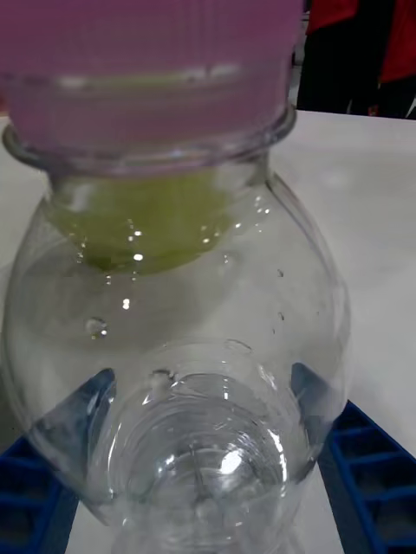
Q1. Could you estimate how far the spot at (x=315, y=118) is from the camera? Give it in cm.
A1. Roughly 65.5 cm from the viewpoint.

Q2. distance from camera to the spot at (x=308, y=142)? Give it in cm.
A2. Approximately 56.3 cm.

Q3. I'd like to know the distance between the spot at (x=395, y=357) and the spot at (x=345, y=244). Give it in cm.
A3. Straight line: 14.1 cm.

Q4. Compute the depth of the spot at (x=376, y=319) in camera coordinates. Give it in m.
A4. About 0.272 m from the camera.

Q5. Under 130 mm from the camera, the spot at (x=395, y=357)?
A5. no

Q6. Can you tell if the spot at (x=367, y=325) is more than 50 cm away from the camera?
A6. no

